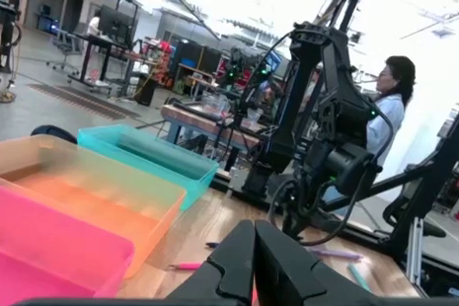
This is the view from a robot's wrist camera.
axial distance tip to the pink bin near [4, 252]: 194 millimeters
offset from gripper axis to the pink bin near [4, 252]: 251 millimeters left, then 132 millimeters down
